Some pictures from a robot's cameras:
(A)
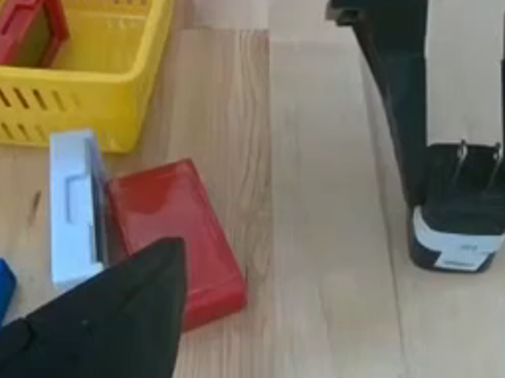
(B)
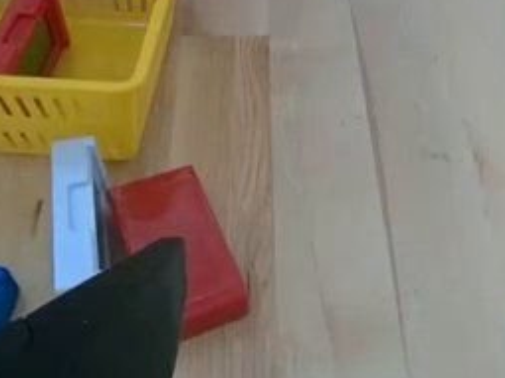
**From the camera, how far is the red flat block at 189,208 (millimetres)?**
243 mm from the camera.

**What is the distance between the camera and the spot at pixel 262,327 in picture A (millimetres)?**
Looks like 230 mm.

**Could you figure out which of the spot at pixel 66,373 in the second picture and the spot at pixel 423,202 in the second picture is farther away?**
The spot at pixel 423,202 in the second picture, by depth.

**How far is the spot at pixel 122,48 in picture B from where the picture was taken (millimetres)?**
Around 316 mm.

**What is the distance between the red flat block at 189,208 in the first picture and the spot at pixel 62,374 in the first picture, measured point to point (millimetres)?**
Somewhere around 175 mm.

